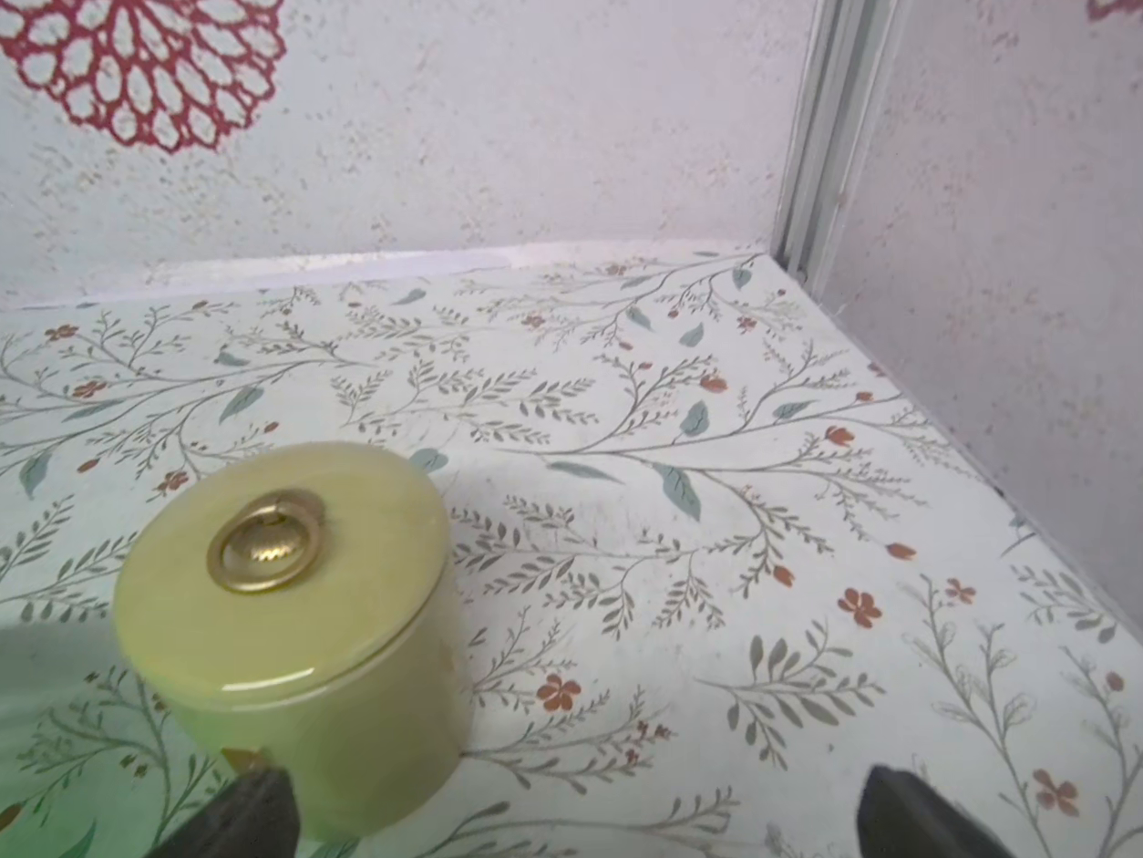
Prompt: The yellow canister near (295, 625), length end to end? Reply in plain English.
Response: The true length of the yellow canister near (295, 625), not its pixel size, is 11.2 centimeters.

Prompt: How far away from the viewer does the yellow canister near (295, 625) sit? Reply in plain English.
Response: The yellow canister near (295, 625) is at a depth of 13.9 centimeters.

